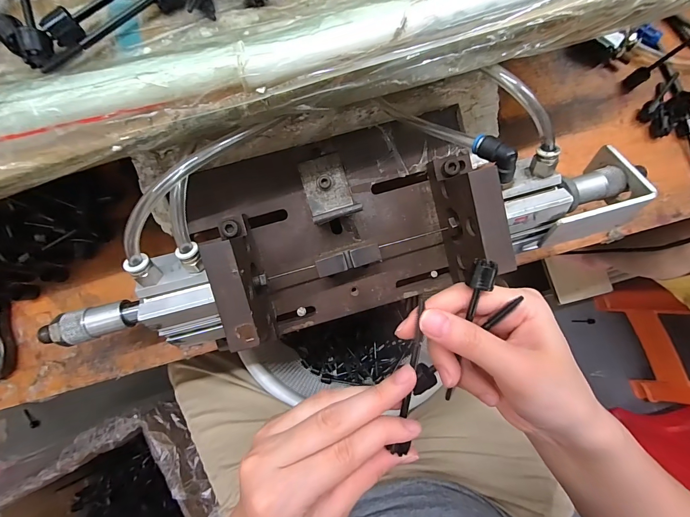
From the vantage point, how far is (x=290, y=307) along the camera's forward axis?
282 millimetres

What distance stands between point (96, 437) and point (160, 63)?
0.603 metres

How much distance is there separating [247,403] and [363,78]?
1.381 feet

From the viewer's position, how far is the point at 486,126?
0.298m

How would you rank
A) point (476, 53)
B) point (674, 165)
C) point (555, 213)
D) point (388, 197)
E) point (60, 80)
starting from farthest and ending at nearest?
point (674, 165) → point (388, 197) → point (555, 213) → point (476, 53) → point (60, 80)

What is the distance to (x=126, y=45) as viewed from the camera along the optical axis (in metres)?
0.189

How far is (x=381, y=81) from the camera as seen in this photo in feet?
0.633

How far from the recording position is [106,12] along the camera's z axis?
7.60 inches

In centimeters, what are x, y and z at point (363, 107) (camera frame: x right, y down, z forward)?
(1.6, -12.8, 28.0)

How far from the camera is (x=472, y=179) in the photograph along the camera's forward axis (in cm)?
20.9

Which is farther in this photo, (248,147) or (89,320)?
(248,147)

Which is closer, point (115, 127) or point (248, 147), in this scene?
point (115, 127)

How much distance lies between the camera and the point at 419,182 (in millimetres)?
277

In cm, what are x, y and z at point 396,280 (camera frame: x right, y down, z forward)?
(4.5, 1.9, 28.5)

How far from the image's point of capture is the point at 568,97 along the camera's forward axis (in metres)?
0.339

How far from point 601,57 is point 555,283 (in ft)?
2.103

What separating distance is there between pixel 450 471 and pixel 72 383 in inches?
15.61

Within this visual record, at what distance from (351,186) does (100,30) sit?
18.2 centimetres

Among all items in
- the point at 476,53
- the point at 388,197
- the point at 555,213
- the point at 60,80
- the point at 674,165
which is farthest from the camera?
the point at 674,165

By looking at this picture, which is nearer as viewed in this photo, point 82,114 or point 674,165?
point 82,114

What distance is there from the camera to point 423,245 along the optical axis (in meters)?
0.283

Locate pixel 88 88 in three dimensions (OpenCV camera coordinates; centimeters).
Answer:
(-12.9, -8.6, 16.6)
